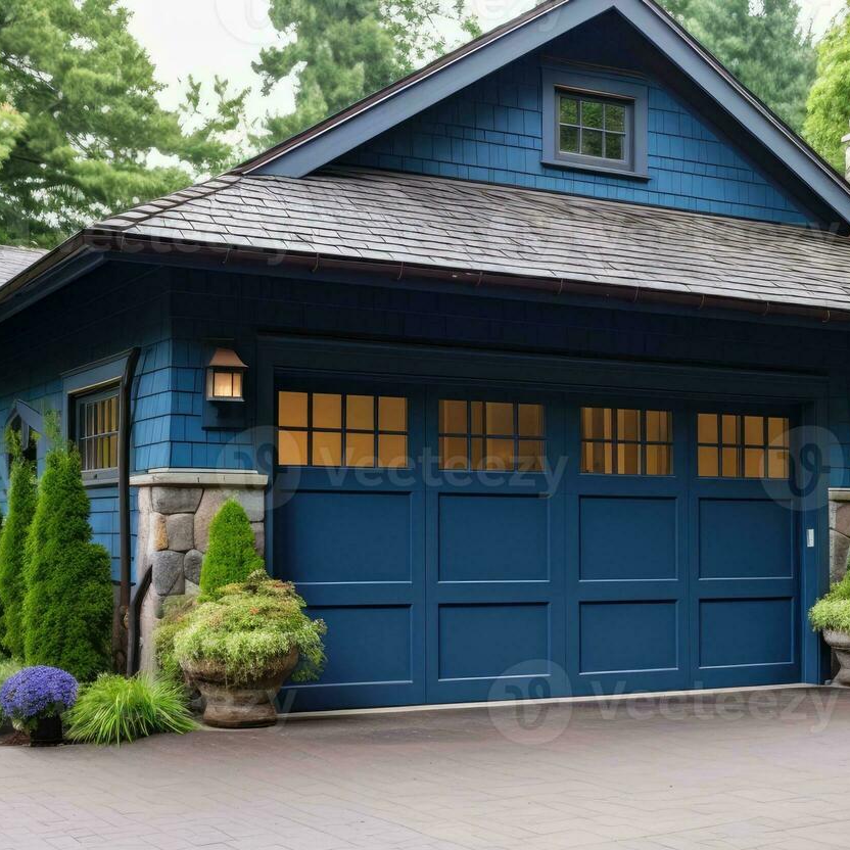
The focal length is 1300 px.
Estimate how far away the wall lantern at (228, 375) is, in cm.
858.6
